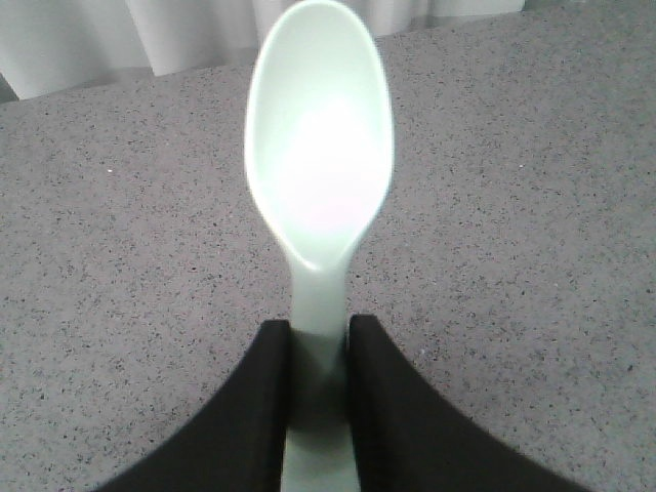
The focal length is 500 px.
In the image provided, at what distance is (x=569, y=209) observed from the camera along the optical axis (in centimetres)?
45.7

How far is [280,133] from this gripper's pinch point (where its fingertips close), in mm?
55

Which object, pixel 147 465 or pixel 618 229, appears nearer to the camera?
pixel 147 465

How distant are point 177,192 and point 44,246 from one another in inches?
4.97

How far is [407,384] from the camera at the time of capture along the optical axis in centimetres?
8.7

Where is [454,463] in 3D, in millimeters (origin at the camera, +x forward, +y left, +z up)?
(64, -17, -30)

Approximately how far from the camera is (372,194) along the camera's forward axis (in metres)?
0.126

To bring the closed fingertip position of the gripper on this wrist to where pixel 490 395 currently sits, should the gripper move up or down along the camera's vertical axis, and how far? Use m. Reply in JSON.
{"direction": "down", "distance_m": 0.097}

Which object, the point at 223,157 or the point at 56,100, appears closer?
the point at 223,157

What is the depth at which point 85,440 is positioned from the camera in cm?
37.9

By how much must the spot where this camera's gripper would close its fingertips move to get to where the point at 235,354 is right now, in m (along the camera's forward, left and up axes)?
(0.285, 0.065, -0.073)

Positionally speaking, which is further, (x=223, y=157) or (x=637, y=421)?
(x=223, y=157)

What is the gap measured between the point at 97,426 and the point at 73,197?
218 millimetres

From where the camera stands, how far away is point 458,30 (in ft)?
1.903

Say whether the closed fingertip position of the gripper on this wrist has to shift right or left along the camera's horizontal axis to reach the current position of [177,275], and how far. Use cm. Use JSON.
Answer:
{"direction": "left", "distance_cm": 12.1}

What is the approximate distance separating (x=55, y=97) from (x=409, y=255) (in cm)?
41.5

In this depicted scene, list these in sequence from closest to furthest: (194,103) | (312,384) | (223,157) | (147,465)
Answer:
1. (147,465)
2. (312,384)
3. (223,157)
4. (194,103)

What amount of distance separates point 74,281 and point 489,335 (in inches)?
13.84

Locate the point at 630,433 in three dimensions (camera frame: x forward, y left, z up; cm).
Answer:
(36.4, -22.4, -14.9)

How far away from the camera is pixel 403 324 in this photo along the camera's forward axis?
1.351 feet

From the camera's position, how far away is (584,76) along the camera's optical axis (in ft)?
1.760

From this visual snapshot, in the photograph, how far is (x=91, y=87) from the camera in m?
0.558

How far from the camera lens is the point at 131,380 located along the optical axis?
0.399 m

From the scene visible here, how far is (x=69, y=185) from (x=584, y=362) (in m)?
0.479

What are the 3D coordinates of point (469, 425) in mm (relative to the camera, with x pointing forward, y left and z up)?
(75, -23, -30)

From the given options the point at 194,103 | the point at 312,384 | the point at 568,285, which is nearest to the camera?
the point at 312,384

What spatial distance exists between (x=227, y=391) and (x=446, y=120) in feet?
1.556
